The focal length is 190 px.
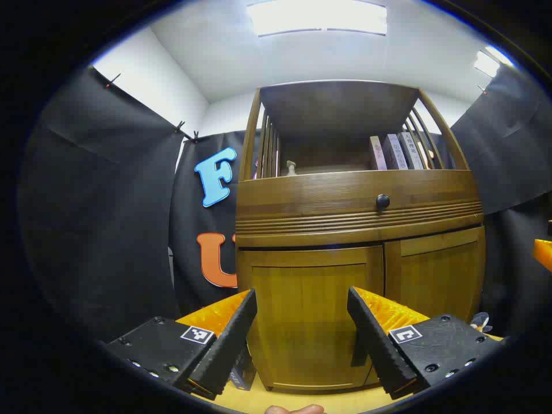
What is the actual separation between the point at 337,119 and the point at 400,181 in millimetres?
484

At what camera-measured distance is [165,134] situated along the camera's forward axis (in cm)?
81.8

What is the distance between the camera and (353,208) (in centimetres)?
29.0

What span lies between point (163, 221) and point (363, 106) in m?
1.04

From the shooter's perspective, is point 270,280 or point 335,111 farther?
point 335,111

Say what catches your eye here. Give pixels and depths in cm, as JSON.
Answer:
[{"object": "dark knob", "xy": [383, 201], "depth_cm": 26.4}, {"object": "shoe cabinet", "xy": [359, 230], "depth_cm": 27.5}, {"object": "small bottle", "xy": [290, 168], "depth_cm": 69.2}]

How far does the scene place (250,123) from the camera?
17.15 inches

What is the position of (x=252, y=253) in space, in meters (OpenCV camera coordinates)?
(-0.042, 0.092, 0.309)

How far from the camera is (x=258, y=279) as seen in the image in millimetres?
297

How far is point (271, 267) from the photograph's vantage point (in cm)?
29.8

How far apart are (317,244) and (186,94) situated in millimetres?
1965

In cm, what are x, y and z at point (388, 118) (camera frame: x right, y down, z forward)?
(43.5, -41.7, 55.6)

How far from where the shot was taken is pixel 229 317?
96 mm

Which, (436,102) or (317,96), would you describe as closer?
(317,96)

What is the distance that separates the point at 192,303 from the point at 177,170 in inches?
32.22

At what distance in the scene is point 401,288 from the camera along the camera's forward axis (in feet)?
0.76

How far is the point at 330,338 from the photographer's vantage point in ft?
0.80

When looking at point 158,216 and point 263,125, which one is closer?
point 263,125
